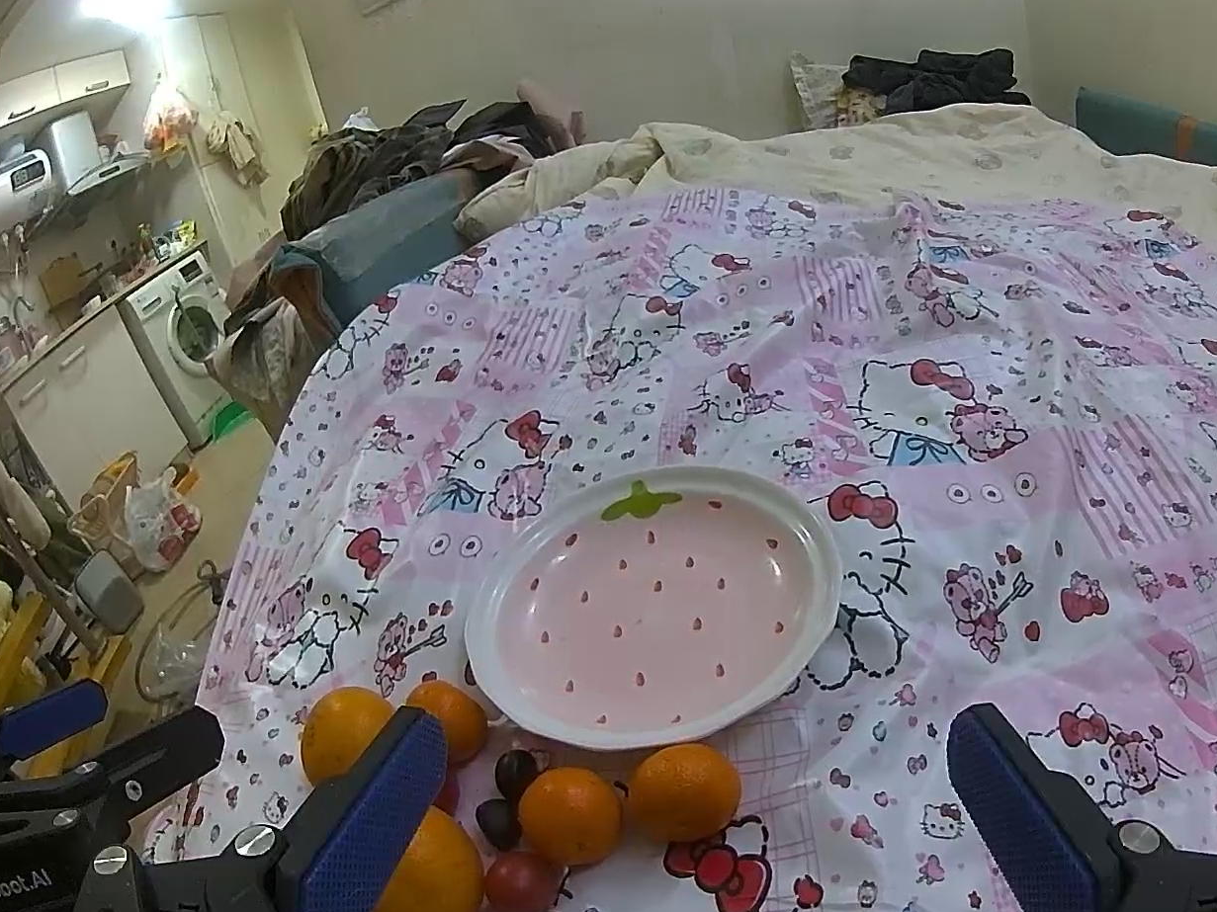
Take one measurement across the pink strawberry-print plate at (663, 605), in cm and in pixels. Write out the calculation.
True span ≈ 19.5 cm
Edges: (470, 652), (838, 564)
Span in the image = √((838 - 470)² + (652 - 564)²) = 378 px
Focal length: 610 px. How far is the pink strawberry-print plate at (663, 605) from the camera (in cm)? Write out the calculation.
Depth = focal length · true span / span in the image = 610 · 19.5 / 378 = 31.5 cm
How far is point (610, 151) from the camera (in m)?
0.932
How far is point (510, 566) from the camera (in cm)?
35.1
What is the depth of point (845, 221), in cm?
72.9
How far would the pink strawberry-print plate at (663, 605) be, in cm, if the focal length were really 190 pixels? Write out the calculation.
Depth = focal length · true span / span in the image = 190 · 19.5 / 378 = 9.8 cm
